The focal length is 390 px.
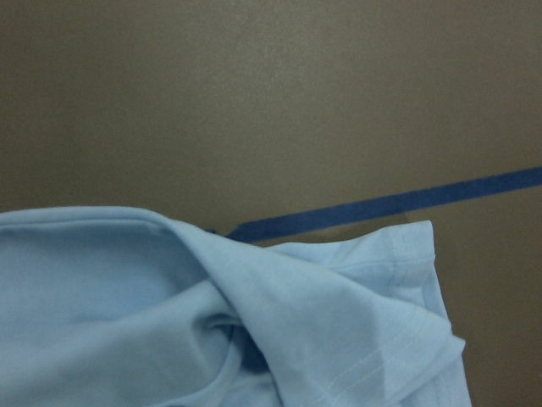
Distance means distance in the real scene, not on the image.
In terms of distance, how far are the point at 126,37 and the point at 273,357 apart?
0.528 feet

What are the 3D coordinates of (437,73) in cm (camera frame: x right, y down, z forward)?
(9.0, -7.0, 21.4)

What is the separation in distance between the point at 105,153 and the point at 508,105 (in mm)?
215

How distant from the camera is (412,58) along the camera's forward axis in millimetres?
212

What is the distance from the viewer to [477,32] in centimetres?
22.2

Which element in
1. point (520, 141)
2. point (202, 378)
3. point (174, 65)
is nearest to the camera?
point (202, 378)

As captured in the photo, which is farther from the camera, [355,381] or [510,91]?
[510,91]

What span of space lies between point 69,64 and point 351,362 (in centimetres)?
18.6

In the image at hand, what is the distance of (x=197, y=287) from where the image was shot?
16.1 centimetres

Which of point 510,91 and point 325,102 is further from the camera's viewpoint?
point 510,91

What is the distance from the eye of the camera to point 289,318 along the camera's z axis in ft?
0.538

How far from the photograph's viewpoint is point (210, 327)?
0.164m

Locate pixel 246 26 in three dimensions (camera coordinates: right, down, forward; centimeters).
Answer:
(-1.3, -8.9, 19.8)

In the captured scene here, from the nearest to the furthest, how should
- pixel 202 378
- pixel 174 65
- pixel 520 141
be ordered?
pixel 202 378, pixel 174 65, pixel 520 141

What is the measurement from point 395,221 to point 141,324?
0.419 ft

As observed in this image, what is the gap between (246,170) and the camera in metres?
0.188

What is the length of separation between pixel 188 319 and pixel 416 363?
105 mm

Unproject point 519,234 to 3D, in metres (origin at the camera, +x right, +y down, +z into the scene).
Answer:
(0.132, 0.017, 0.209)

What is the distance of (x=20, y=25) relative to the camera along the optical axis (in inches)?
7.03

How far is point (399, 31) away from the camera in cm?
21.3

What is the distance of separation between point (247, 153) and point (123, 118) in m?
0.060

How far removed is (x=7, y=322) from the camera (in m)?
0.158

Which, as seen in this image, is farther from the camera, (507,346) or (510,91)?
(510,91)
